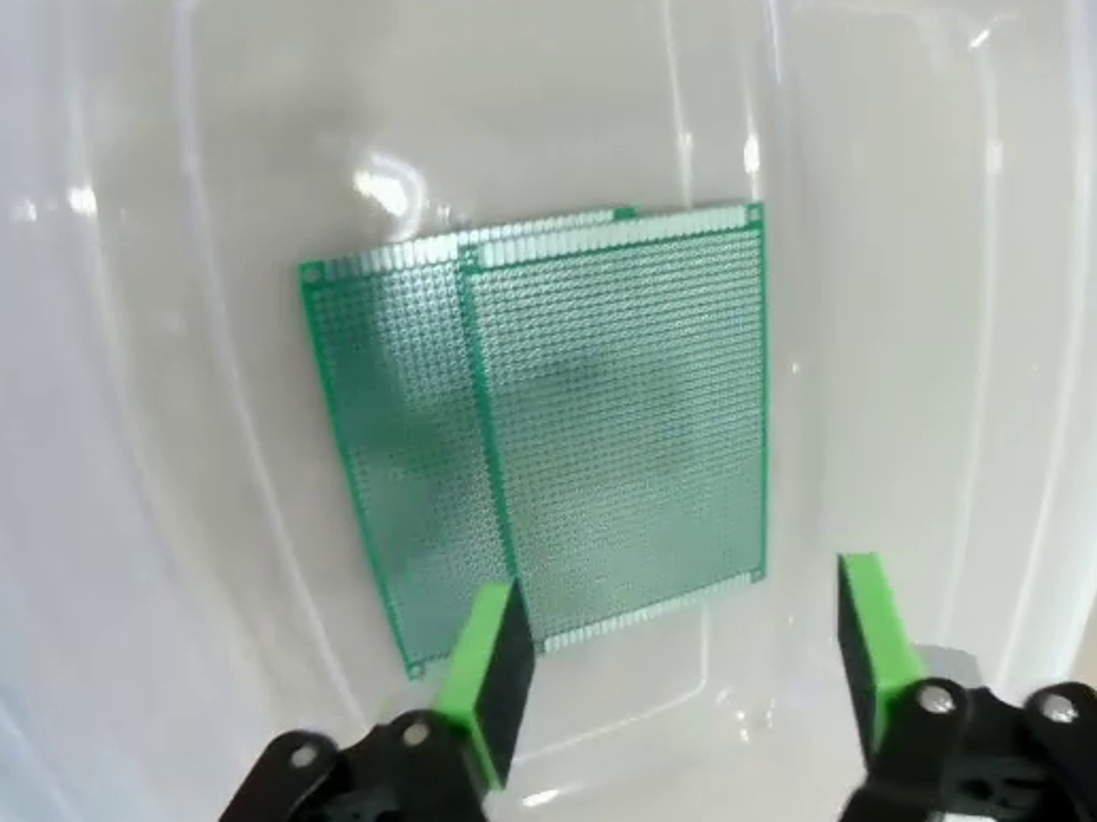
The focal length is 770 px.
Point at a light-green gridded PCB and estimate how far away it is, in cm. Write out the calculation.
Location: (545, 387)
Endpoints: (346, 470), (763, 388)
Apparent size = sqrt((763 - 346)^2 + (470 - 388)^2) = 425 px
Actual size ≈ 11.6 cm
Depth = focal length * actual size / apparent size = 770 * 11.6 / 425 = 21.0 cm
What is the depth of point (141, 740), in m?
0.180
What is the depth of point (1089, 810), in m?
0.070
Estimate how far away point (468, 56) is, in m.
0.160
